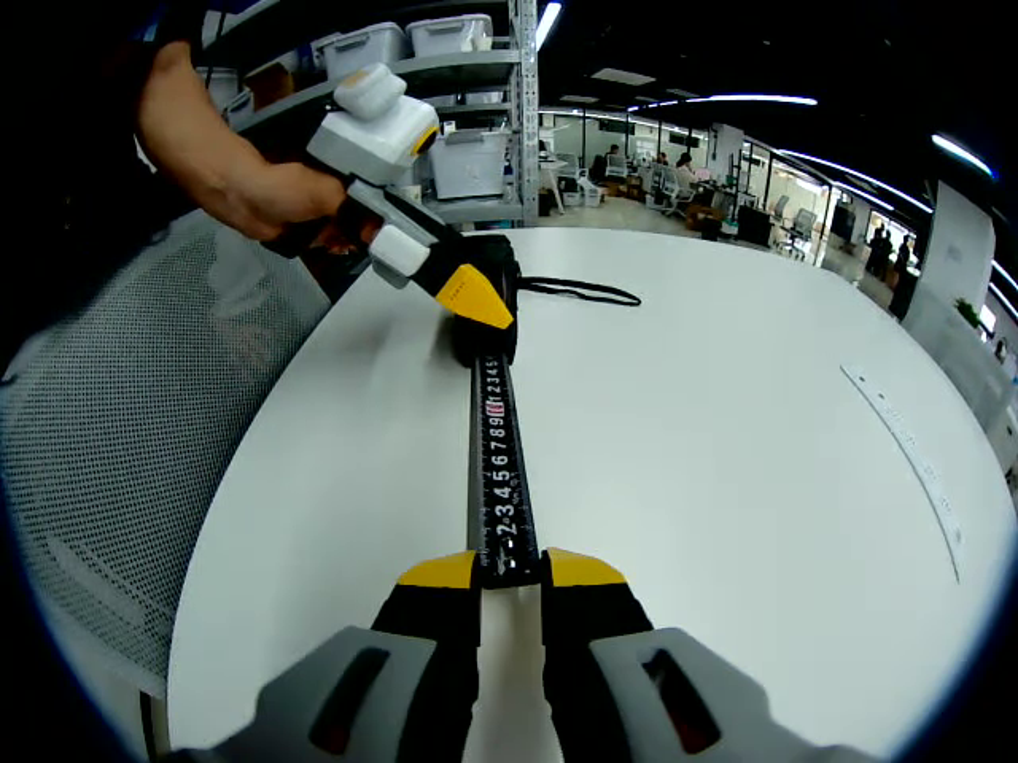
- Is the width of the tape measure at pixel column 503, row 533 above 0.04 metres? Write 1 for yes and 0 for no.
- 0
